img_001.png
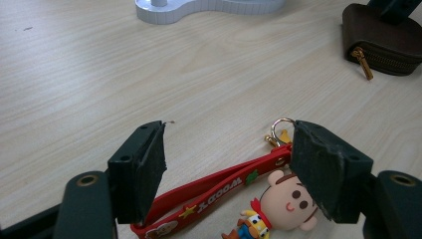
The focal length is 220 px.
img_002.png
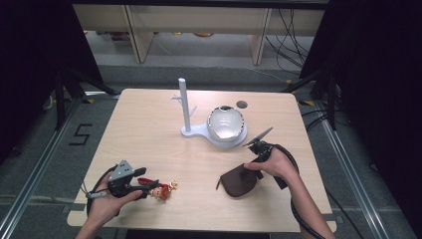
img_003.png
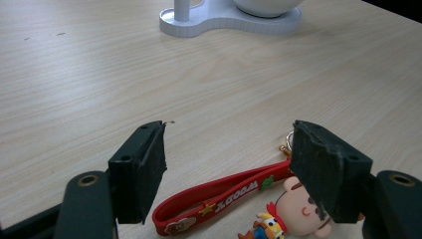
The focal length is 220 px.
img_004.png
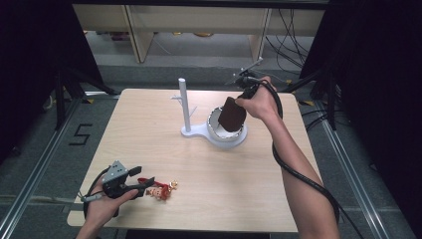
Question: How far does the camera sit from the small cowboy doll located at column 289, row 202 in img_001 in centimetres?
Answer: 11.4 centimeters

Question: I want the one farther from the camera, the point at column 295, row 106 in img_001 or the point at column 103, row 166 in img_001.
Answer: the point at column 295, row 106 in img_001

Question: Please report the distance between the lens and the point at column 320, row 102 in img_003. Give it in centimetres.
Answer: 22.3 centimeters

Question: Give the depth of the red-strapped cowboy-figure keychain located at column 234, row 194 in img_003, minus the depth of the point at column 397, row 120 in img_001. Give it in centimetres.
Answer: -6.9 centimeters

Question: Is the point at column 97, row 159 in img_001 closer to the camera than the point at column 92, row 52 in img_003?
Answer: yes

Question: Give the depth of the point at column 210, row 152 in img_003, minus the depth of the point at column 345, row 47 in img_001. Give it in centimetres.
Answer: -9.1 centimeters

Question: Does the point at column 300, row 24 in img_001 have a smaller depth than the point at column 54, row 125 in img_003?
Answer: no

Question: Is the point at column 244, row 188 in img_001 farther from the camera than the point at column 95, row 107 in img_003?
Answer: no

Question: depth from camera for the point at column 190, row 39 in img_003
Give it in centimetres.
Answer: 27.6 centimeters

